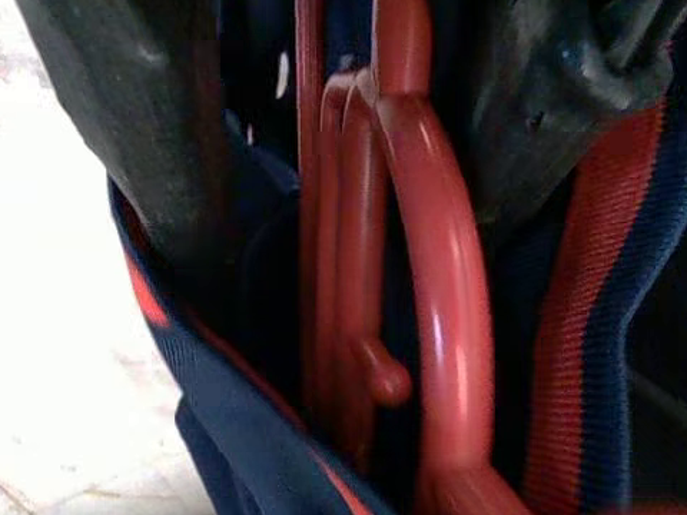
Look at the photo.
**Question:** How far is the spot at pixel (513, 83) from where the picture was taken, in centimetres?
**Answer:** 6.0 cm.

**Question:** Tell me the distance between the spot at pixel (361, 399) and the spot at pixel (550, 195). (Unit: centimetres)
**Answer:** 3.7 cm.

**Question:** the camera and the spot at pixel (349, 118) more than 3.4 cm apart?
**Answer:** Yes.

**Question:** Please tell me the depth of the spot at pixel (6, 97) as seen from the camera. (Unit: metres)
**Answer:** 0.694 m.

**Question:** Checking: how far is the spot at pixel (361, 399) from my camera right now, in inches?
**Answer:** 3.1 in.

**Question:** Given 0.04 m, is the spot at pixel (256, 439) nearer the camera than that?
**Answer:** No.

